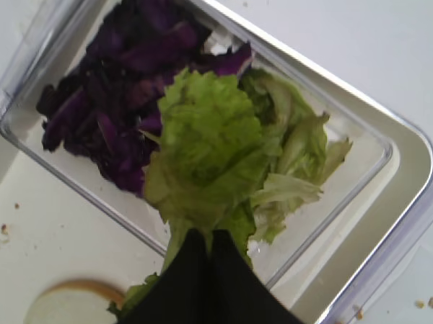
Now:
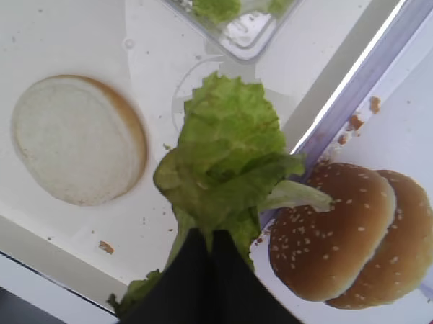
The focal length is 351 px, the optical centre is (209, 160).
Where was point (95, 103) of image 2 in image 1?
[103, 310]
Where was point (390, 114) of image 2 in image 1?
[373, 321]
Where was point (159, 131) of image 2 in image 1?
out of view
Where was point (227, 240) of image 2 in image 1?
on the gripper
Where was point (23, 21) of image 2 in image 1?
[44, 231]
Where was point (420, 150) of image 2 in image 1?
out of view
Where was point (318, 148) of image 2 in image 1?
out of view
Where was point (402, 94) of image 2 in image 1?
[381, 305]
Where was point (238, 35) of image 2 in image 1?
hidden
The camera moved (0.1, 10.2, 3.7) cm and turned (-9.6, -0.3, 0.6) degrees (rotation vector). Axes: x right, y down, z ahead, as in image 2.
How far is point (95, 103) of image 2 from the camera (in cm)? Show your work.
In image 1: (103, 310)
Lens distortion: small
Corrected for the turn = (103, 310) rotated by (9.6, 0.3, -0.6) degrees = (112, 245)
Disparity in y = 245 - 103 = 142 px
Pixels from centre = 245 - 160 = 85 px
Depth = (focal length * move down - pixels from centre * move ahead) / disparity = (351 * 10.2 - 85 * 3.7) / 142 = (3580.2 - 314.5) / 142 = 3265.7 / 142 = 23.0 cm
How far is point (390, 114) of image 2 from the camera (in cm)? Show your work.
In image 1: (373, 321)
Lens distortion: small
Corrected for the turn = (373, 321) rotated by (9.6, 0.3, -0.6) degrees = (367, 253)
Disparity in y = 253 - 114 = 139 px
Pixels from centre = 253 - 160 = 93 px
Depth = (focal length * move down - pixels from centre * move ahead) / disparity = (351 * 10.2 - 93 * 3.7) / 139 = (3580.2 - 344.1) / 139 = 3236.1 / 139 = 23.3 cm
